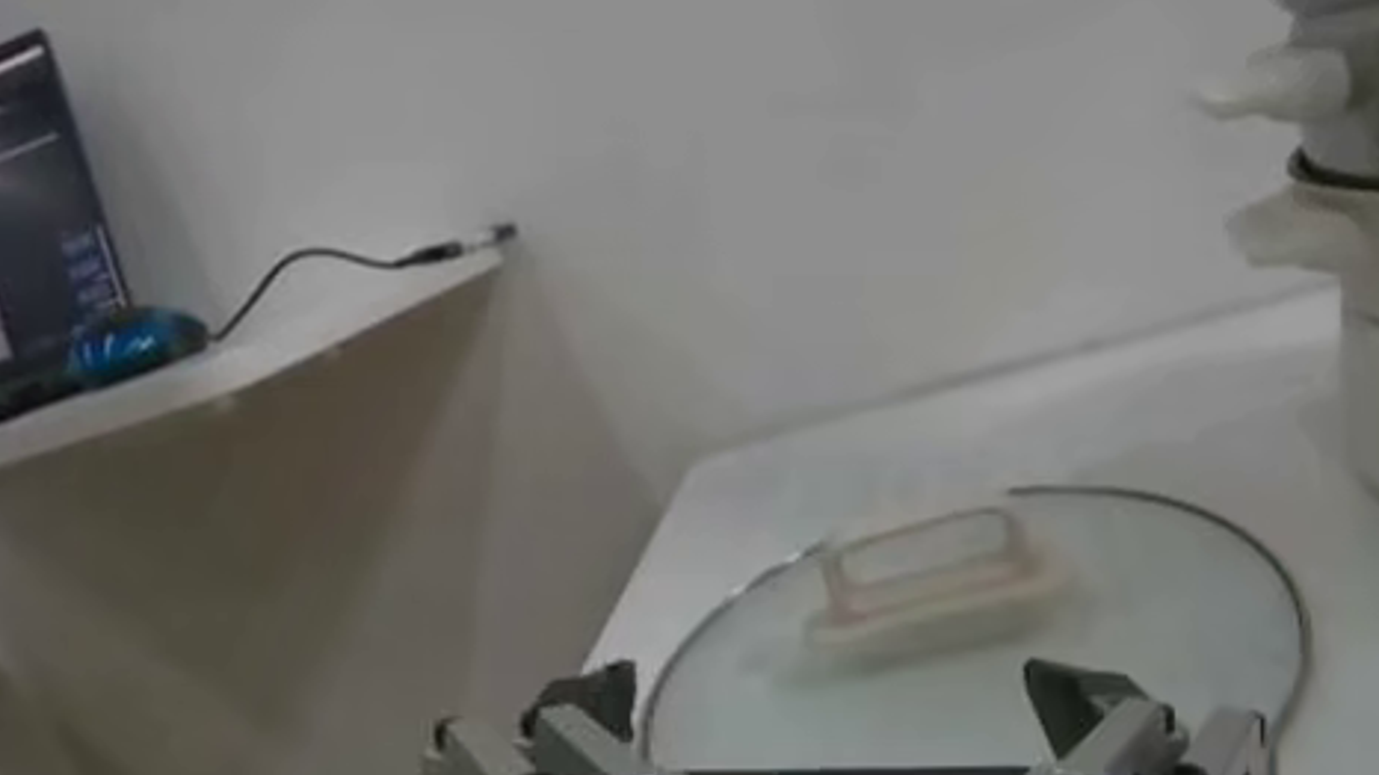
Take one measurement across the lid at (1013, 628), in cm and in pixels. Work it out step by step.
True span ≈ 28.6 cm
Edge pixels: (656, 689), (1292, 581)
Span in pixels = √((1292 - 656)² + (689 - 581)²) = 645 px
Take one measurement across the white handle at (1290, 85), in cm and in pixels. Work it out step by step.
True span ≈ 5.4 cm
Edge pixels: (1199, 85), (1350, 85)
Span in pixels = 1350 - 1199 = 151 px
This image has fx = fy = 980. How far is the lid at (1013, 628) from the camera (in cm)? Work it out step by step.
Distance from the camera = focal length · true span / span in pixels = 980 · 28.6 / 645 = 43.5 cm
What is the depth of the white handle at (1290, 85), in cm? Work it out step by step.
Distance from the camera = focal length · true span / span in pixels = 980 · 5.4 / 151 = 35.0 cm
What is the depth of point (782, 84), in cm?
70.0
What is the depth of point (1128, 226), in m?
0.70
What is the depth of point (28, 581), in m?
0.97
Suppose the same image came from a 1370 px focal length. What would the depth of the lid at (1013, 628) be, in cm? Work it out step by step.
Distance from the camera = focal length · true span / span in pixels = 1370 · 28.6 / 645 = 60.7 cm
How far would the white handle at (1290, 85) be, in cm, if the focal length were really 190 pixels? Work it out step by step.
Distance from the camera = focal length · true span / span in pixels = 190 · 5.4 / 151 = 6.8 cm
